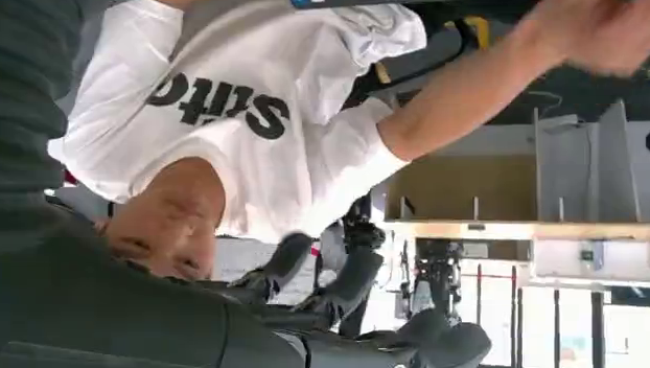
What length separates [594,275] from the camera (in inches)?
94.21

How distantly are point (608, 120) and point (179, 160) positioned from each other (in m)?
2.544

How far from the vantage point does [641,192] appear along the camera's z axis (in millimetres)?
2239

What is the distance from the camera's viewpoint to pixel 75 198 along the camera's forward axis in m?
1.419

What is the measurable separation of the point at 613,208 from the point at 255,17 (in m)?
2.346

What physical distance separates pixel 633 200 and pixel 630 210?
0.193 feet

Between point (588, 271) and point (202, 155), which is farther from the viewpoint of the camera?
point (588, 271)

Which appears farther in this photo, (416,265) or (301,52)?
(416,265)

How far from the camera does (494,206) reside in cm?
274.6

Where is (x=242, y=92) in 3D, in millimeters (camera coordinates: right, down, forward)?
(-127, -144, 742)

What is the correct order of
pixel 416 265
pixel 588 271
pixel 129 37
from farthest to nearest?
pixel 416 265 → pixel 588 271 → pixel 129 37

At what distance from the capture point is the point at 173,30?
0.690 meters

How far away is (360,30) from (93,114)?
0.460m

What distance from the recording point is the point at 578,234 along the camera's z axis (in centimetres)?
234.5

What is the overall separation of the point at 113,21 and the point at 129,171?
20.7 cm

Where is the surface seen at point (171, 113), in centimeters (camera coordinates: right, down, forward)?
(-22.6, -10.4, 70.6)

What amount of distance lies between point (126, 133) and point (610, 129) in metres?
2.574

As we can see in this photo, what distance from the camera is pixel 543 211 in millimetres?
2513

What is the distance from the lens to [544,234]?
2.439m

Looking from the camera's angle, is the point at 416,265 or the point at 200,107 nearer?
the point at 200,107

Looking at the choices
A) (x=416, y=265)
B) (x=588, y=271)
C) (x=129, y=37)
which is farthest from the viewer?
(x=416, y=265)

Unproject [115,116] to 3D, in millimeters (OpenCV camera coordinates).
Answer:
(-296, -95, 680)

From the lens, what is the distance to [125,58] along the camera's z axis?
666 millimetres
